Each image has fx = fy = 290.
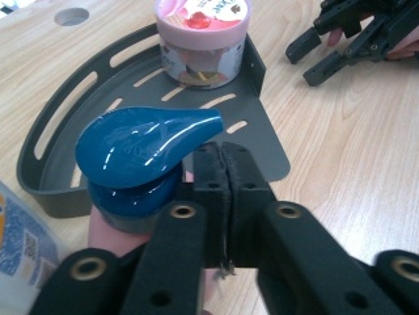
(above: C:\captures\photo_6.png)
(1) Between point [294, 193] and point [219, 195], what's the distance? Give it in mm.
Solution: 182 millimeters
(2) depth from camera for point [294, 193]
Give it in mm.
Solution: 249 millimeters
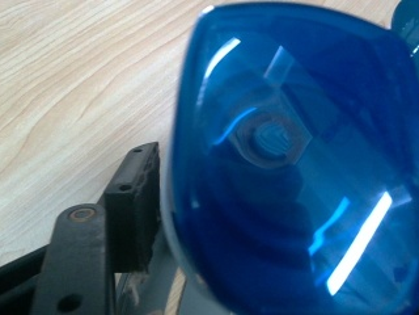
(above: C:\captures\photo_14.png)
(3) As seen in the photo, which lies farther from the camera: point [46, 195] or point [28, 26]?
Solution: point [28, 26]
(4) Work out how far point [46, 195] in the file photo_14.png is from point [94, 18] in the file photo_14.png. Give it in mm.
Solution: 153 millimeters
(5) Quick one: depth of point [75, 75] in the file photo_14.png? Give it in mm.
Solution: 217 millimeters
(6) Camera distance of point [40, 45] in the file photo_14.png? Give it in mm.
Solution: 221 millimeters
